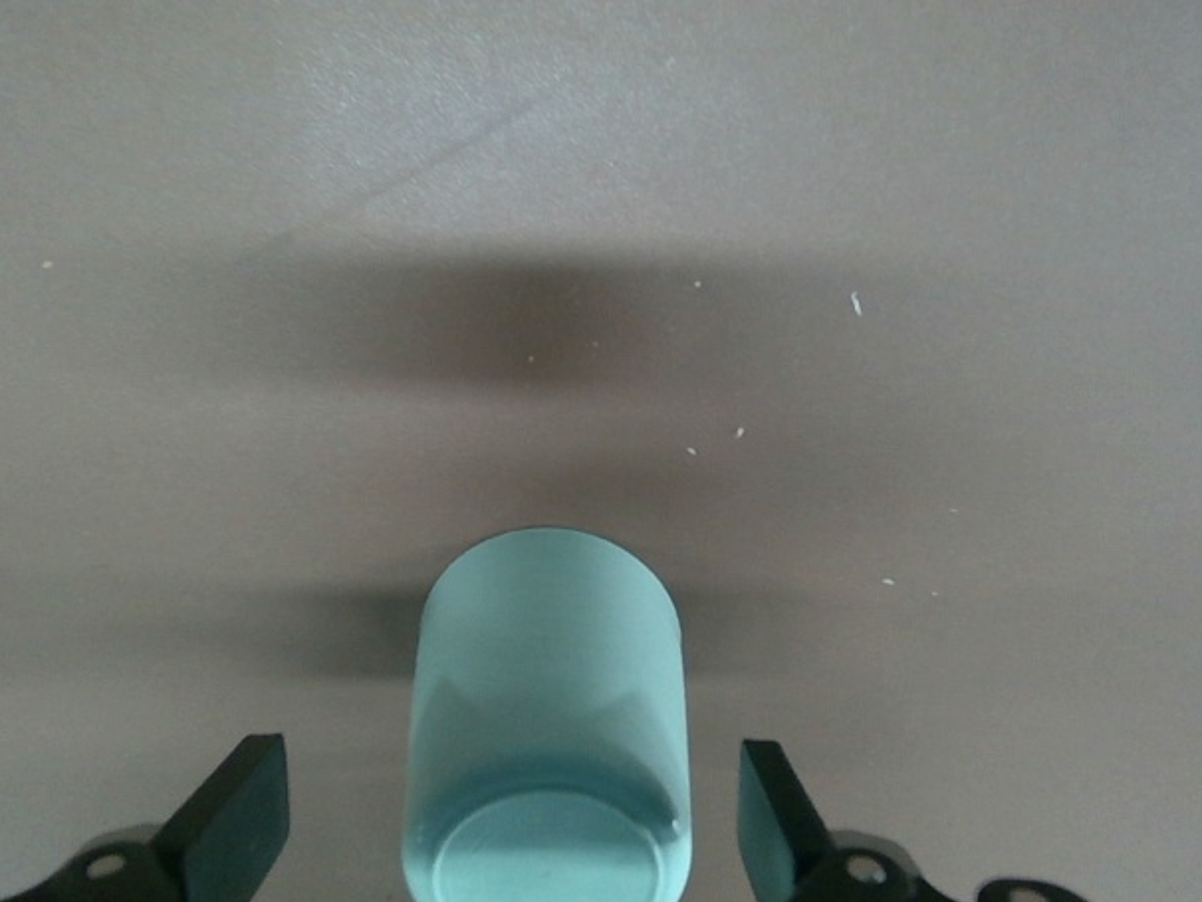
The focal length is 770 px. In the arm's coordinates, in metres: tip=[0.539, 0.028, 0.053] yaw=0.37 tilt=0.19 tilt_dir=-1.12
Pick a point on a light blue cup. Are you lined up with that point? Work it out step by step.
Light blue cup: pixel (548, 827)
Spot straight below the gripper: (521, 758)
Error right in the picture ≈ 0.006 m
Error up in the picture ≈ 0.004 m
Picture right, in the arm's axes = (cos(yaw), sin(yaw)) = (cos(0.37), sin(0.37)) = (0.932, 0.362)
Picture up, in the arm's axes = (-sin(yaw), cos(yaw)) = (-0.362, 0.932)
Move = error right * picture right + error up * picture up = 0.006 * (0.932, 0.362) + 0.004 * (-0.362, 0.932) = (0.004, 0.006) m
Goal = tip + move = (0.539, 0.028) + (0.004, 0.006) = (0.543, 0.034) m
Distance to move = sqrt(0.004^2 + 0.006^2) = 0.007 m
Lined up (within 0.02 m)? 0.007 < 0.02, so yes
